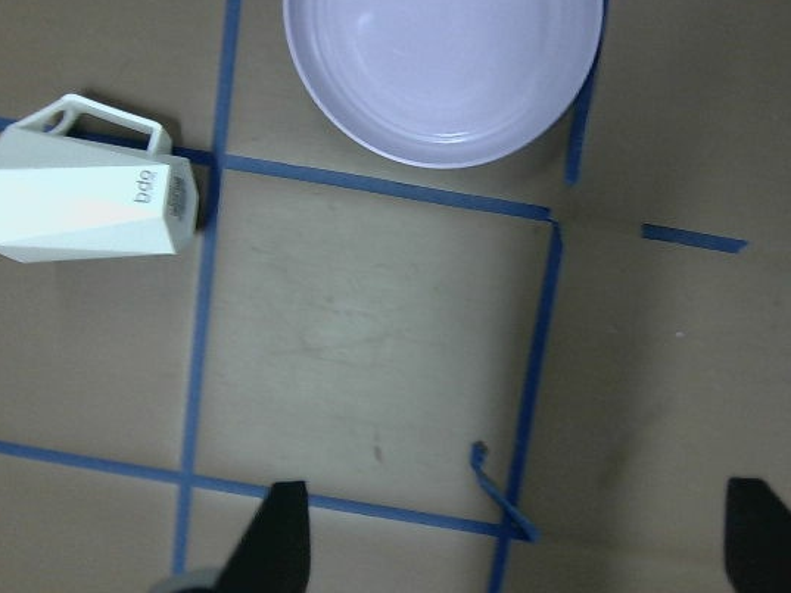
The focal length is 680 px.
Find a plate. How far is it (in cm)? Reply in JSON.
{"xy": [442, 5], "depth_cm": 44.7}
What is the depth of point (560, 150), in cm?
46.6
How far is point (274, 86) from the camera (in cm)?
46.2
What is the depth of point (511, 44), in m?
0.449
